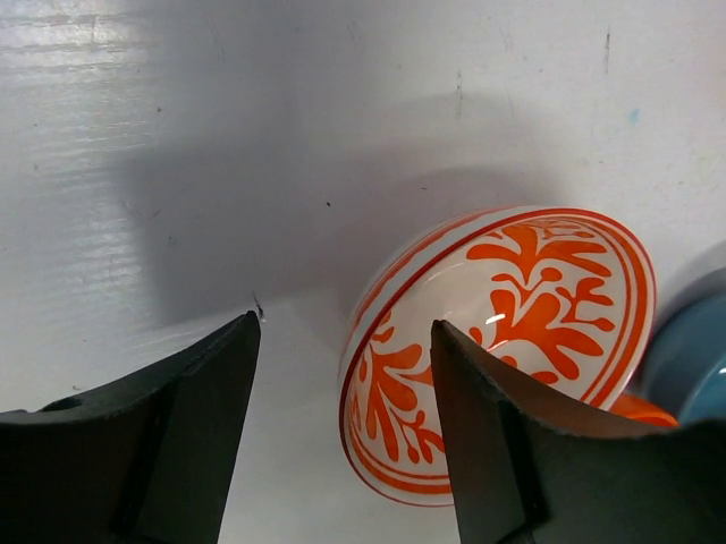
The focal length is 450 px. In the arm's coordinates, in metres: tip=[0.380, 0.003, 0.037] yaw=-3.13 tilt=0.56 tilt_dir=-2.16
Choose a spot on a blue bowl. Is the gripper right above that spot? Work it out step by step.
Blue bowl: at (684, 363)
Where the gripper would land: (323, 292)
Gap right in the picture ≈ 0.186 m
Gap up in the picture ≈ -0.058 m
Picture right, in the arm's axes = (cos(yaw), sin(yaw)) = (cos(-3.13), sin(-3.13)) = (-1.000, -0.012)
Picture up, in the arm's axes = (-sin(yaw), cos(yaw)) = (0.012, -1.000)
Move = gap right * picture right + gap up * picture up = 0.186 * (-1.000, -0.012) + (-0.058) * (0.012, -1.000) = (-0.187, 0.056) m
Target = tip + move = (0.380, 0.003) + (-0.187, 0.056) = (0.193, 0.059) m
Length of the move = sqrt((-0.187)^2 + 0.056^2) = 0.195 m
Lined up (within 0.02 m)? 0.195 >= 0.02, so no
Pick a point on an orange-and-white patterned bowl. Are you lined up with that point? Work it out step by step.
Orange-and-white patterned bowl: at (550, 286)
Where the gripper would land: (323, 292)
Gap right in the picture ≈ 0.086 m
Gap up in the picture ≈ 0.002 m
Picture right, in the arm's axes = (cos(yaw), sin(yaw)) = (cos(-3.13), sin(-3.13)) = (-1.000, -0.012)
Picture up, in the arm's axes = (-sin(yaw), cos(yaw)) = (0.012, -1.000)
Move = gap right * picture right + gap up * picture up = 0.086 * (-1.000, -0.012) + 0.002 * (0.012, -1.000) = (-0.086, -0.003) m
Target = tip + move = (0.380, 0.003) + (-0.086, -0.003) = (0.294, 0.000) m
Length of the move = sqrt((-0.086)^2 + (-0.003)^2) = 0.086 m
Lined up (within 0.02 m)? 0.086 >= 0.02, so no
